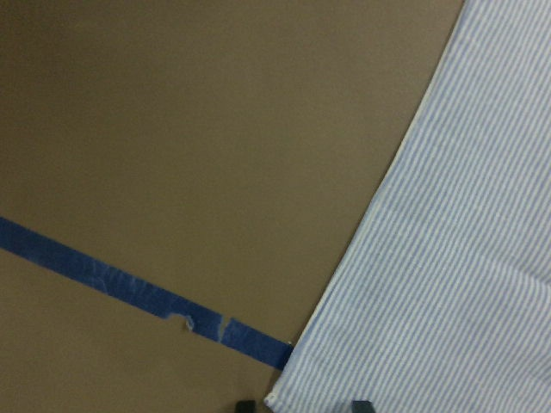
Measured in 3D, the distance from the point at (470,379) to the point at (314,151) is 11 cm.
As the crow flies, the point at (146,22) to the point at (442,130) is 12 cm.
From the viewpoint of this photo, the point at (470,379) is 16 cm away.
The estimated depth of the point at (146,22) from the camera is 14 cm.
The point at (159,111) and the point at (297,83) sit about 5 cm from each other.
